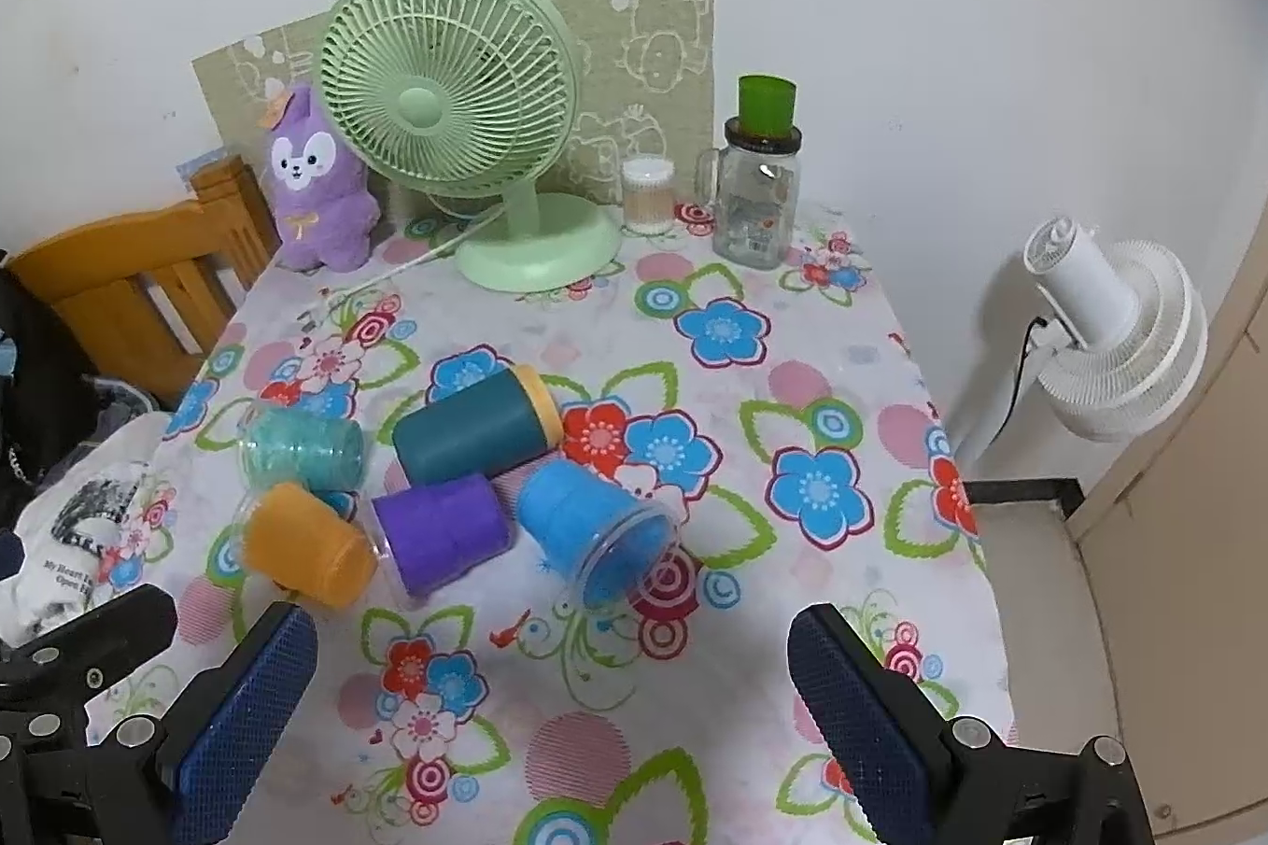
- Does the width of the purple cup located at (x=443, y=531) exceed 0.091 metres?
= no
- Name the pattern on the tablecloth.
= It has a print of colorful flowers, leaves and circles.
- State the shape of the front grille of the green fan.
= The grille is round.
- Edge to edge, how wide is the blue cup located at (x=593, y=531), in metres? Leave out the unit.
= 0.062
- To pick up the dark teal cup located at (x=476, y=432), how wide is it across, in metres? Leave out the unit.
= 0.066
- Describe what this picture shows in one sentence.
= A robot gripper reaches over a table with a patterned cloth, where several colorful cups lie on their sides in front of a fan, a plush toy and a glass jar.
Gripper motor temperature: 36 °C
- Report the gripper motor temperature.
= 36 °C
